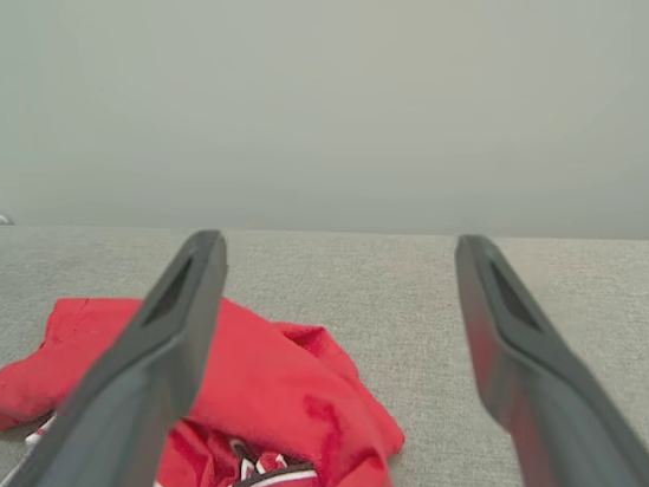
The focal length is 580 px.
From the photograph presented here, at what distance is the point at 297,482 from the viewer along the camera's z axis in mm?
222

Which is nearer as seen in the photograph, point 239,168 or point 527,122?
point 527,122

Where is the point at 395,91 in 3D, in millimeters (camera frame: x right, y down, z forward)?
(77, -166, 622)

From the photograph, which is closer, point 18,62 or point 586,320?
point 586,320

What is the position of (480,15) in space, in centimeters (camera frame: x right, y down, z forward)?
(15.5, -22.6, 56.2)

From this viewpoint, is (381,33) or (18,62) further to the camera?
(18,62)

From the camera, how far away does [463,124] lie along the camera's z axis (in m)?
0.622

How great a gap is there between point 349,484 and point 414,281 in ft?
0.712

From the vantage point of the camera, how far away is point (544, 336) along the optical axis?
83 mm

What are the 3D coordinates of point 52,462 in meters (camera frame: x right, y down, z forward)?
(-0.031, 0.025, 0.067)

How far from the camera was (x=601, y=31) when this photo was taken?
21.39 inches

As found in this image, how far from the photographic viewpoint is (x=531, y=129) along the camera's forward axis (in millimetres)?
607

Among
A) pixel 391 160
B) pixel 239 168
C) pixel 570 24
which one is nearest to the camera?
pixel 570 24

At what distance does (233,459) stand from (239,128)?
0.507 m

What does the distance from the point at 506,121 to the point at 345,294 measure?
0.321 meters

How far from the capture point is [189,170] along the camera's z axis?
74.4 centimetres

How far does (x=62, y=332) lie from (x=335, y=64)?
40.5 cm

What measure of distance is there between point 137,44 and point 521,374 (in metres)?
0.692

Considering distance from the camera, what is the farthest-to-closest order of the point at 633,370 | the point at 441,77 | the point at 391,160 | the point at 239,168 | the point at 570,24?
the point at 239,168, the point at 391,160, the point at 441,77, the point at 570,24, the point at 633,370

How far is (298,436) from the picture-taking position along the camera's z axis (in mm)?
238

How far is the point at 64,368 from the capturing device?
28.8 cm

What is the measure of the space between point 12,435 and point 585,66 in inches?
22.19

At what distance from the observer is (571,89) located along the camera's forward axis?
1.891ft
